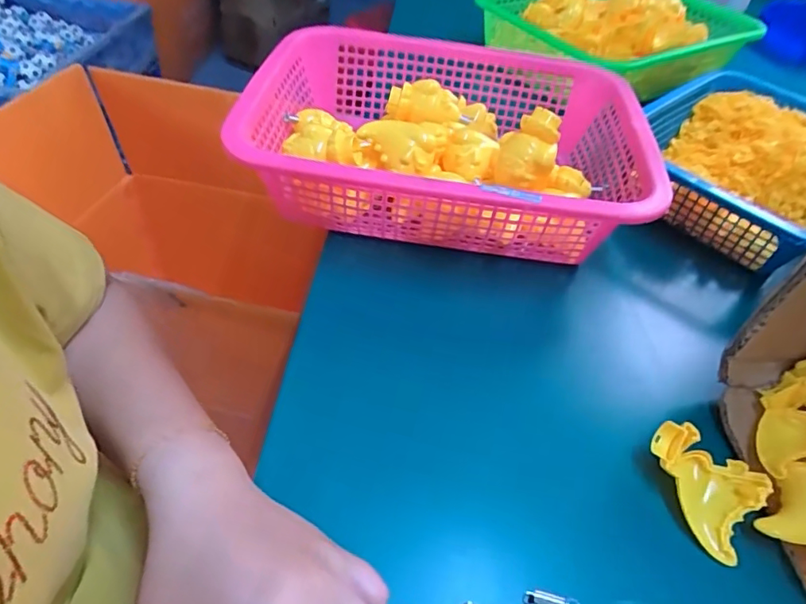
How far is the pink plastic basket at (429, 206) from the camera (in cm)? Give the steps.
Edges: (222, 124), (671, 189)
Physical size ≈ 43.1 cm
Size in the image = √((671 − 222)² + (189 − 124)²) = 454 px
Focal length ≈ 510 px
Depth = focal length × physical size ÷ size in the image = 510 × 43.1 ÷ 454 = 48.4 cm
